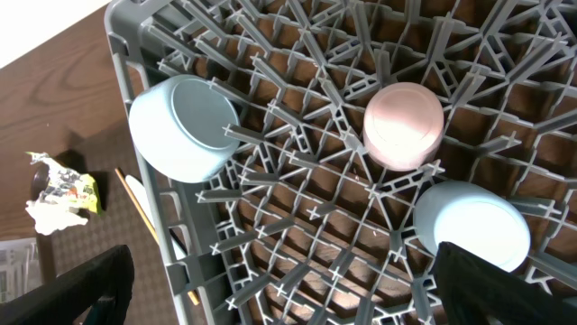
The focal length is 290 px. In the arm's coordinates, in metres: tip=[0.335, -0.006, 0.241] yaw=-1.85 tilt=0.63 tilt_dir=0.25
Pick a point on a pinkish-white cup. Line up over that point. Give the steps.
Pinkish-white cup: pixel (403, 114)
Where the gripper would land: (361, 217)
Gap right in the image ≈ 0.041 m
Gap up in the image ≈ 0.085 m
Image right, in the arm's axes = (cos(yaw), sin(yaw)) = (cos(-1.85), sin(-1.85)) = (-0.276, -0.961)
Image up, in the arm's axes = (-sin(yaw), cos(yaw)) = (0.961, -0.276)
Move = gap right * image right + gap up * image up = 0.041 * (-0.276, -0.961) + 0.085 * (0.961, -0.276) = (0.070, -0.063) m
Goal = tip + move = (0.335, -0.006) + (0.070, -0.063) = (0.405, -0.069) m
Distance to move = sqrt(0.070^2 + (-0.063)^2) = 0.094 m
Lined up before the move (within 0.02 m)? 0.094 >= 0.02, so no
